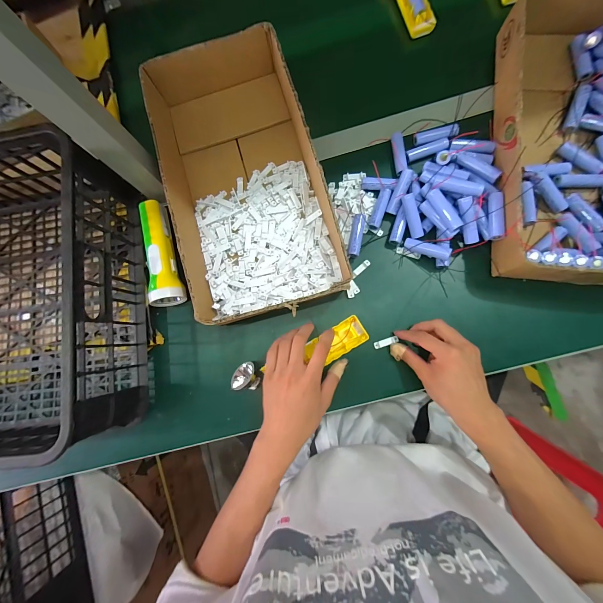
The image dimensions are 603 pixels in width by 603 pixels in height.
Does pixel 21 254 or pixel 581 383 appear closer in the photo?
pixel 21 254

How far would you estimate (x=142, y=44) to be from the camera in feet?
1.86

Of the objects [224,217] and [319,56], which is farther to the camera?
[319,56]

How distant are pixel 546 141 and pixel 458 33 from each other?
268 mm

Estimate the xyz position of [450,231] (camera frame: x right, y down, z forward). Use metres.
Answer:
(0.211, -0.100, 0.389)

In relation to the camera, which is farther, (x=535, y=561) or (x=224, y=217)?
(x=224, y=217)

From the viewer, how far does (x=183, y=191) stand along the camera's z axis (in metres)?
0.47

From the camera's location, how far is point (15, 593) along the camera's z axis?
0.51 meters

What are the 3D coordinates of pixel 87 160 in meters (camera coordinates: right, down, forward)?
(-0.279, -0.184, 0.359)

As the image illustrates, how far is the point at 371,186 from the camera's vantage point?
439 millimetres

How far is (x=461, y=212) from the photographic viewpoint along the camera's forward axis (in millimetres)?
391

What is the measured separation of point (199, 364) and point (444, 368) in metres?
0.36

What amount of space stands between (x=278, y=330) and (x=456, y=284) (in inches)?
11.09

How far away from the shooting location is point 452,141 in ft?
1.40

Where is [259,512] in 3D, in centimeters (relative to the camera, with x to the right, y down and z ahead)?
(-4.9, 24.7, 32.2)

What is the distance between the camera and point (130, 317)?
45.0 centimetres

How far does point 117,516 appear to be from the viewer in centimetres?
64.4

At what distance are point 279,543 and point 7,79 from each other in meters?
0.50

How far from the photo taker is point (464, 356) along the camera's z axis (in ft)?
1.12

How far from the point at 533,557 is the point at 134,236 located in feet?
2.04

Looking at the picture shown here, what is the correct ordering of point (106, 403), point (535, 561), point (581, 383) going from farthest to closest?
point (581, 383)
point (106, 403)
point (535, 561)

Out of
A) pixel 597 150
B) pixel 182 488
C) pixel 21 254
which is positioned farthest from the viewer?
pixel 182 488

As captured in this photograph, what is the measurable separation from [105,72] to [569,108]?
80.5 cm
